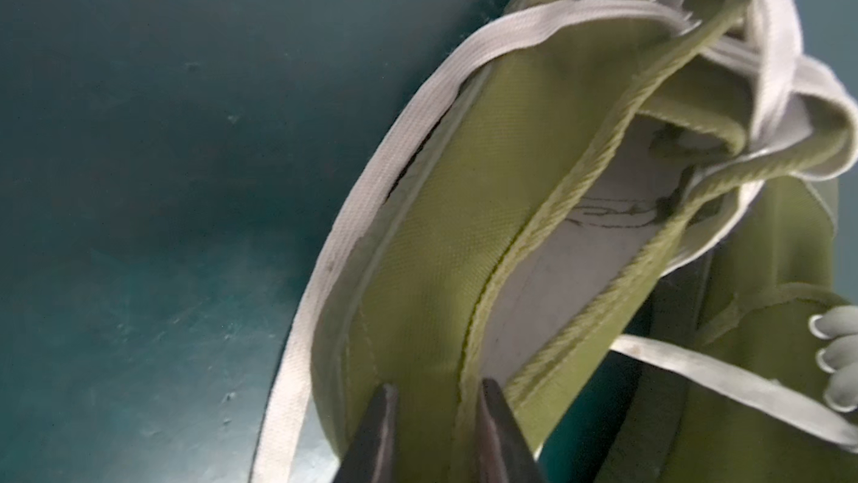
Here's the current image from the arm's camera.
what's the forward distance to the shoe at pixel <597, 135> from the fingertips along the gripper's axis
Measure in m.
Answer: 0.030
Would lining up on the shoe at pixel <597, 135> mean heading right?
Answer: yes
